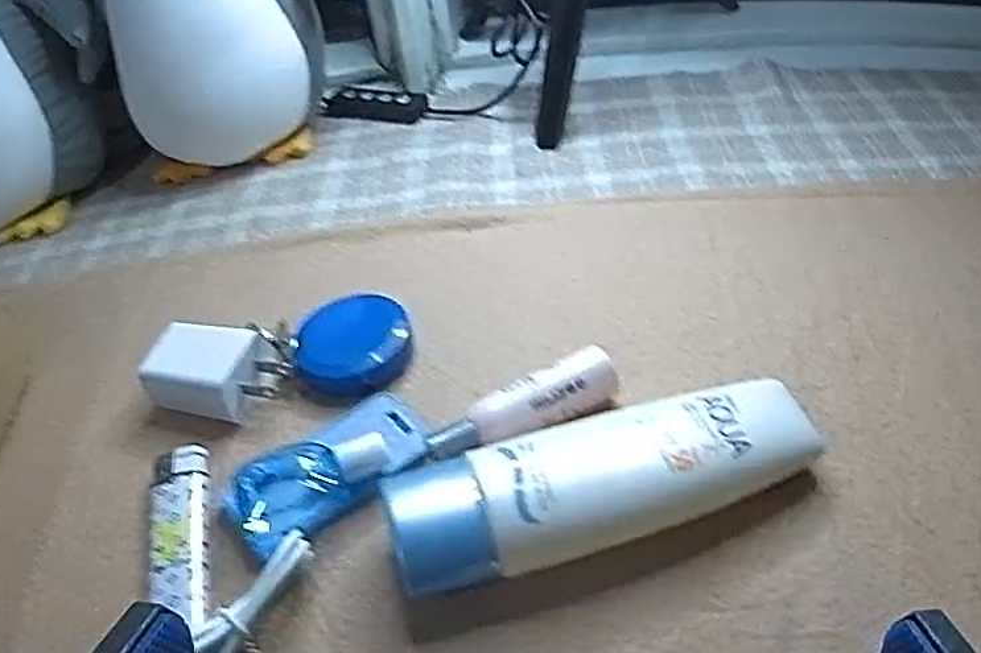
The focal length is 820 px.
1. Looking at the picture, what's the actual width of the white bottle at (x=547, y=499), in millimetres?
around 41 millimetres
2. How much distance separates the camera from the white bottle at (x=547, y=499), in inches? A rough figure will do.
around 10 inches
